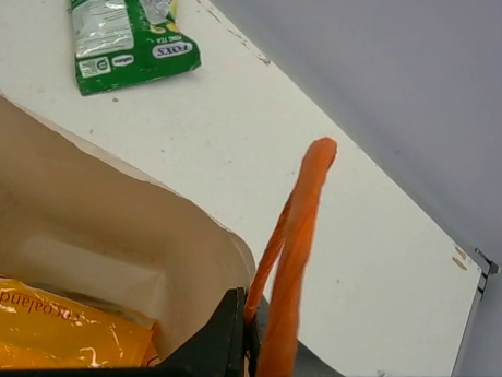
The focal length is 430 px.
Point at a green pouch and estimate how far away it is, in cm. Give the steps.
Pixel: (130, 43)
Opposite edges: (74, 32), (174, 24)
Apparent size = √((174 - 74)² + (32 - 24)²) = 100 px
Real size ≈ 10.1 cm
Distance from the camera = focal length × real size / apparent size = 430 × 10.1 / 100 = 43.4 cm
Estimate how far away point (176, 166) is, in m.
0.46
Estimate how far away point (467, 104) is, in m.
0.52
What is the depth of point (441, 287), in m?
0.60
